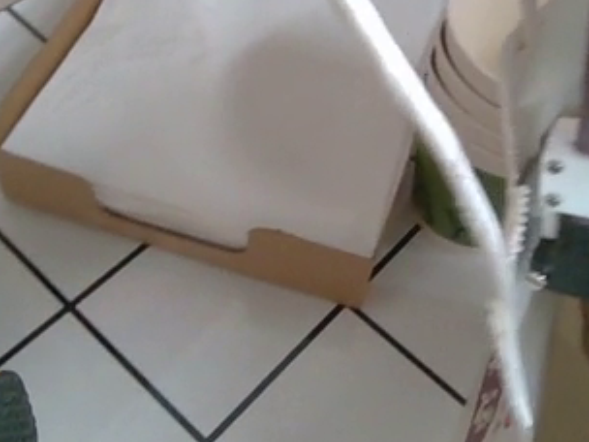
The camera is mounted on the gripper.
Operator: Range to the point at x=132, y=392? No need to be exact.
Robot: Close to 15 inches.
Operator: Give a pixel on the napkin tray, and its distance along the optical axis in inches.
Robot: x=175, y=231, 16 inches
